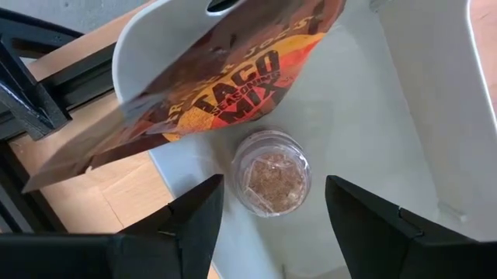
measured depth of the spice jar (m) ... 0.11
